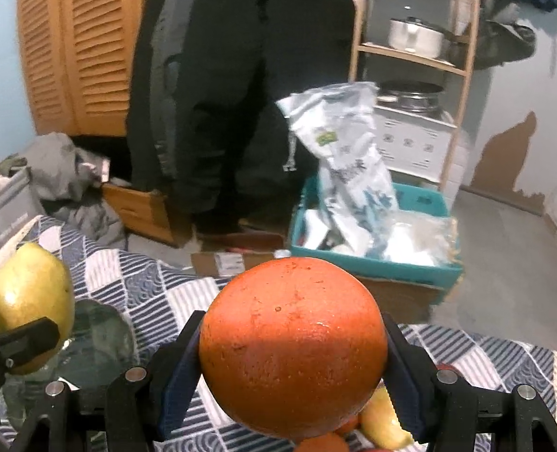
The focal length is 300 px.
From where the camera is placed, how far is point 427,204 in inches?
27.34

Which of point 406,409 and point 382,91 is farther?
point 382,91

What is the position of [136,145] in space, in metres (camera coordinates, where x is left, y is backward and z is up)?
(0.368, -0.686, 0.211)

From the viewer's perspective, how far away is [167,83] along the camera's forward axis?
55.7cm

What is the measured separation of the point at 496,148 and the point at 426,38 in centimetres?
106.2

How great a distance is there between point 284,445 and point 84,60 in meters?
1.064

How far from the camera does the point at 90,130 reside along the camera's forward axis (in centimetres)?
82.9

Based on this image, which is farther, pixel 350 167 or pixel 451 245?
pixel 350 167

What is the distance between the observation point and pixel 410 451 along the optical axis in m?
0.253

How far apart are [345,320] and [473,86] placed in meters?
1.081

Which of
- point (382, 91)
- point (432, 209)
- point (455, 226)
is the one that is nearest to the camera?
point (455, 226)

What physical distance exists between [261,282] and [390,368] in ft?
0.169

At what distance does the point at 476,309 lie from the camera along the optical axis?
2.744ft

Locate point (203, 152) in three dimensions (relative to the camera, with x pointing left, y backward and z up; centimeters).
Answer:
(16.2, -60.6, 15.8)

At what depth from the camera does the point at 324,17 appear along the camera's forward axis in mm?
585

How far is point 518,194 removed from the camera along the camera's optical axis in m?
1.318

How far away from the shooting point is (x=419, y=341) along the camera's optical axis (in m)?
0.354

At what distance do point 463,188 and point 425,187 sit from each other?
99.6cm

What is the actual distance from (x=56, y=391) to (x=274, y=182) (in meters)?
0.643

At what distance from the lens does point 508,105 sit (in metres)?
1.082

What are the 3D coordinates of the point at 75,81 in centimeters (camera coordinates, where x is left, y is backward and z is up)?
(67.7, -72.3, 49.0)

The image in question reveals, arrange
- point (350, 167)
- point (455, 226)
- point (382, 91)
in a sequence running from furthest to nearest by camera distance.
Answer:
1. point (382, 91)
2. point (350, 167)
3. point (455, 226)

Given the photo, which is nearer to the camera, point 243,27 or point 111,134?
point 243,27
